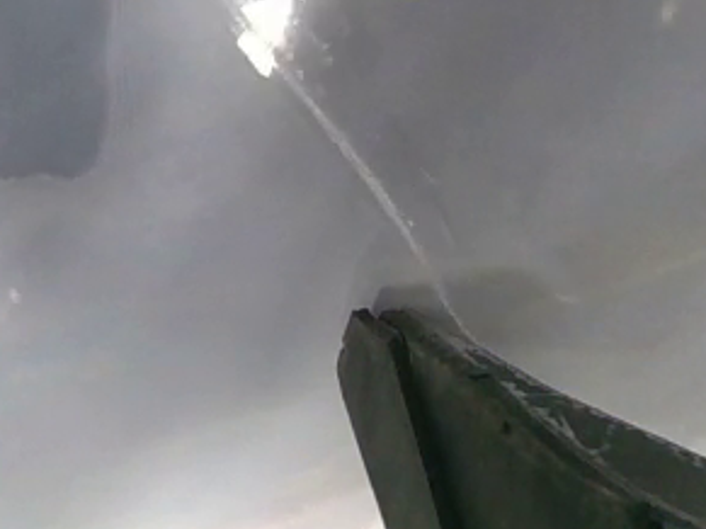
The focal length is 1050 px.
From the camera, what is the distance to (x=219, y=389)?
171 mm

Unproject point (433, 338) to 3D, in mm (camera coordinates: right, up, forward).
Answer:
(9, -9, 135)

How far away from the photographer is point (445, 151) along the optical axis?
0.465 feet

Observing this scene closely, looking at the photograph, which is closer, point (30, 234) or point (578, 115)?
point (578, 115)

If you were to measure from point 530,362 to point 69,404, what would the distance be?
0.077m

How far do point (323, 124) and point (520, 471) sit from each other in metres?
0.057

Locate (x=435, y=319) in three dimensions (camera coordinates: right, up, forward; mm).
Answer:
(11, -7, 156)

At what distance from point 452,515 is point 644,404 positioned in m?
0.045

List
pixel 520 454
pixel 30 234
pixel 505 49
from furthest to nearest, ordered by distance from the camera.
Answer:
pixel 30 234, pixel 505 49, pixel 520 454

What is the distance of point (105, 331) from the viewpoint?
16.9 cm

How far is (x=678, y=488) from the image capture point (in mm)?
92

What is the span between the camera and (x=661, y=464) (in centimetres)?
9.9

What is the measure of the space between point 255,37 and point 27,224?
51 millimetres

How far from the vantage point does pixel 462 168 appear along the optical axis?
5.61 inches

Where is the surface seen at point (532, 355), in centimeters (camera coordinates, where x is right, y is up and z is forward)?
(2.4, -1.2, 15.7)

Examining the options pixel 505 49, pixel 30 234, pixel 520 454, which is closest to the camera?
pixel 520 454

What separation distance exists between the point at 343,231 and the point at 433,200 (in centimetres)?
1.4

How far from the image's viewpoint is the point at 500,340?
0.513 ft

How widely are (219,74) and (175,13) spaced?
10mm

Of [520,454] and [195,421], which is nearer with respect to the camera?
[520,454]

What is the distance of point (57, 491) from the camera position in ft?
0.627

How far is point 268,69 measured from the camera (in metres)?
0.139
